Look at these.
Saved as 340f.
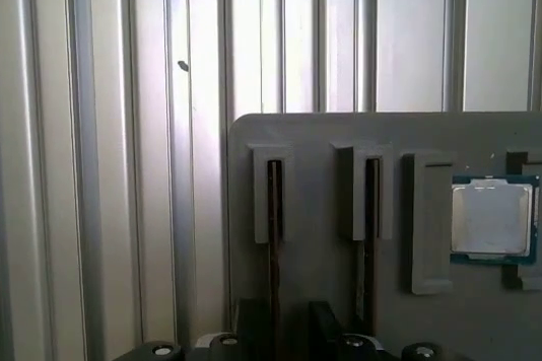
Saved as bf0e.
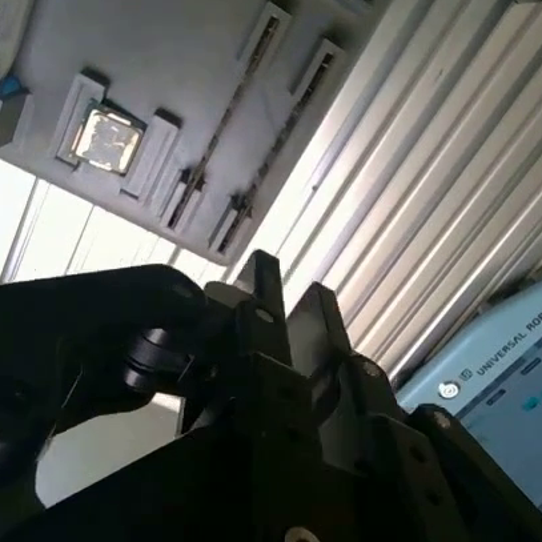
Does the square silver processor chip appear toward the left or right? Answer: left
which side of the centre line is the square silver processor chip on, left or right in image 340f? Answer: right
